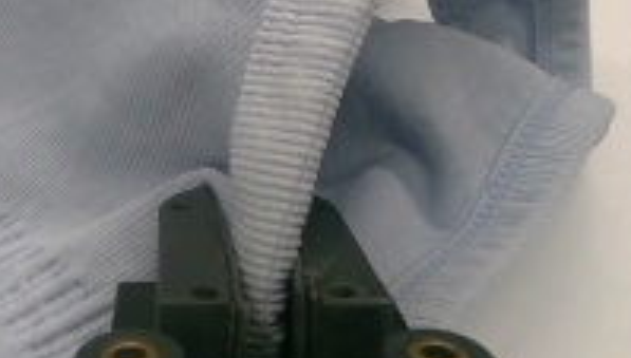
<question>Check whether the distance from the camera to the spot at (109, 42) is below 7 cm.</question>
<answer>no</answer>
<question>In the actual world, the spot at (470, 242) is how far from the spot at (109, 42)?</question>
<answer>about 8.0 cm</answer>
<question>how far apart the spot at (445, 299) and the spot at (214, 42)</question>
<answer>about 6.2 cm</answer>
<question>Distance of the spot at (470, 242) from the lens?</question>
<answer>about 14.3 cm</answer>
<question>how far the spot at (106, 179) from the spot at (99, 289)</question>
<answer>about 2.7 cm</answer>
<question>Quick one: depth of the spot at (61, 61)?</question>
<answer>about 13.2 cm</answer>
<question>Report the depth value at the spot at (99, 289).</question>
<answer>about 11.1 cm</answer>
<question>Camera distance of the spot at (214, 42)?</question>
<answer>about 11.3 cm</answer>
